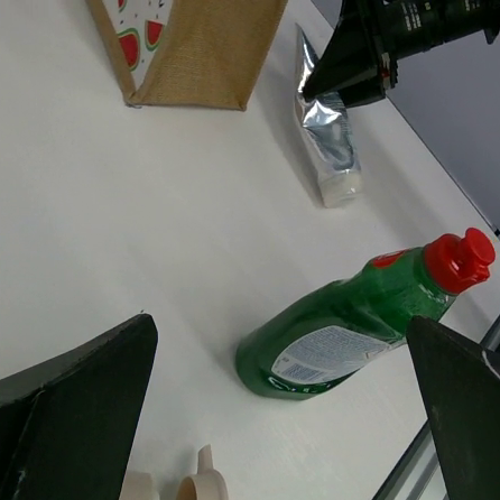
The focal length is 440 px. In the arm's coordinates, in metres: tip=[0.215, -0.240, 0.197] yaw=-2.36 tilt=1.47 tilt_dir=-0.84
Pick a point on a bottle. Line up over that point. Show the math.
Bottle: pixel (351, 320)
Where the gripper would land: (142, 437)
Error right in the image ≈ 0.075 m
Error up in the image ≈ 0.048 m
Image right, in the arm's axes = (cos(yaw), sin(yaw)) = (cos(-2.36), sin(-2.36)) = (-0.710, -0.704)
Image up, in the arm's axes = (-sin(yaw), cos(yaw)) = (0.704, -0.710)
Move = error right × image right + error up × image up = 0.075 × (-0.710, -0.704) + 0.048 × (0.704, -0.710) = (-0.019, -0.087) m
Target = tip + move = (0.215, -0.240) + (-0.019, -0.087) = (0.196, -0.327) m
Length of the move = √((-0.019)² + (-0.087)²) = 0.089 m
Lined up to begin with (within 0.02 m)? 0.089 ≥ 0.02, so no
